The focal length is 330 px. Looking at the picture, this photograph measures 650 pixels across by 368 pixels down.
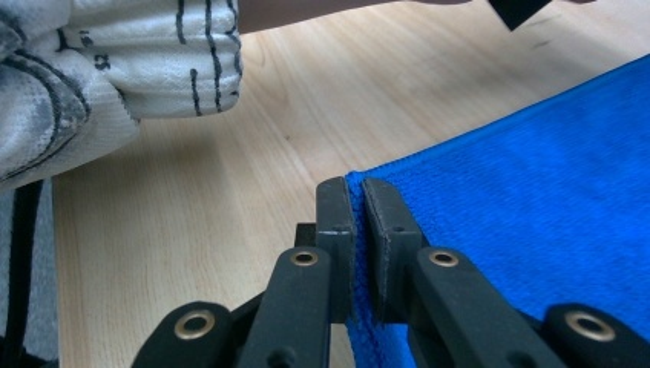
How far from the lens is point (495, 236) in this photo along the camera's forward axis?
12.5 centimetres

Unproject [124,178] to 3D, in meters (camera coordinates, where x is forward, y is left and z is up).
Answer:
(0.169, 0.102, 0.003)

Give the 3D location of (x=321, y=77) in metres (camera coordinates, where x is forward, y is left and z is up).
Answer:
(0.209, 0.002, 0.067)

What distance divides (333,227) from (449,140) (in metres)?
0.113

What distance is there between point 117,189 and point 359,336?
144mm

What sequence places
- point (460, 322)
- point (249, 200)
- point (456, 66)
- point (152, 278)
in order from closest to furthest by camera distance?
point (460, 322) → point (152, 278) → point (249, 200) → point (456, 66)

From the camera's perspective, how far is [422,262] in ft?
0.217

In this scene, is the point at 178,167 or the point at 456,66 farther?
the point at 456,66

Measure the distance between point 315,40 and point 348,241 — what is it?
0.633 ft

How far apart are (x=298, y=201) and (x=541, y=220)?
102 mm

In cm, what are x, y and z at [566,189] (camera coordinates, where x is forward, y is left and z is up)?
(14.1, -10.4, -0.2)

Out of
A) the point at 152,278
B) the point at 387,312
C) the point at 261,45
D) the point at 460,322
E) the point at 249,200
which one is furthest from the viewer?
the point at 261,45

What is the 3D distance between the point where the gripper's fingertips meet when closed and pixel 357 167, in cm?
5.8

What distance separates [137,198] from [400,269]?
0.140 m

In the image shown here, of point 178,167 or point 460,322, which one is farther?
point 178,167

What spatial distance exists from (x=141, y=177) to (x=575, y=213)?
19.7cm

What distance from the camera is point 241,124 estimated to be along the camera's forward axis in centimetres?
18.8

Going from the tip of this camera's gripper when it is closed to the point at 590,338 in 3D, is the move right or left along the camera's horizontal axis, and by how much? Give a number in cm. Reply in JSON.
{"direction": "right", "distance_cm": 3.2}

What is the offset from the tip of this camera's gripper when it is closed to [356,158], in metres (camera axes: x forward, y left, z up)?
(0.059, -0.008, 0.019)

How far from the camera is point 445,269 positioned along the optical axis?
2.54 inches

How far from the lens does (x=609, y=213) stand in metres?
0.130

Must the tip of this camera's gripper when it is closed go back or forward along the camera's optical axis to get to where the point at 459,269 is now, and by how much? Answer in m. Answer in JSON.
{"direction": "back", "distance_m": 0.048}

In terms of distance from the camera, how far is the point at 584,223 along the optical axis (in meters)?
0.127

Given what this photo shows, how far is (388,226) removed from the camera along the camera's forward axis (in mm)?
77

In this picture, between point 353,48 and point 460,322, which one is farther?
point 353,48

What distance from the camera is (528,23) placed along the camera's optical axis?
0.236m

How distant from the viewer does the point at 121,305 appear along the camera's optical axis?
5.23 inches
